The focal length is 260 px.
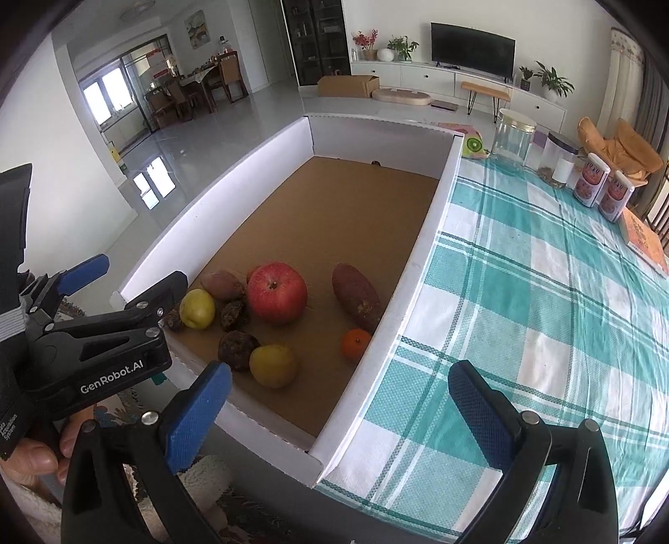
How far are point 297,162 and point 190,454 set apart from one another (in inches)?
19.81

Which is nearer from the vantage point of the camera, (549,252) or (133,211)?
(549,252)

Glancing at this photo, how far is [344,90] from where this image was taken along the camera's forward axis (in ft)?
7.187

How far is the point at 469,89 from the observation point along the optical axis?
64.65 inches

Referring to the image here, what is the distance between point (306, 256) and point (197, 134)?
332.1 cm

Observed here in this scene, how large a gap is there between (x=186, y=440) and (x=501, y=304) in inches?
13.36

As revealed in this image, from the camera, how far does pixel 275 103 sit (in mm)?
2522

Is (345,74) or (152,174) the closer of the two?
(152,174)

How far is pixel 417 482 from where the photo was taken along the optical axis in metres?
0.191

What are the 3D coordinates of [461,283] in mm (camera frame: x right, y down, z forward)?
(159, -5, 306)

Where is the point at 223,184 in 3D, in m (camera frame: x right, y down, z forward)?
(-0.168, -0.151, 0.330)

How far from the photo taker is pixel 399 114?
5.988 feet

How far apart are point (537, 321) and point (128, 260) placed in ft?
6.632

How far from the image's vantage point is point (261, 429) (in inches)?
5.93

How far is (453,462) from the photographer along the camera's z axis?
19.5 centimetres

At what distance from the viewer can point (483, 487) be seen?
171 mm

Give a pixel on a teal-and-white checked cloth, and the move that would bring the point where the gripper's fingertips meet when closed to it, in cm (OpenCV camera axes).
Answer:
(544, 301), offset (28.2, -1.7, 14.2)

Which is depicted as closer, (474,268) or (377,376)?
(377,376)
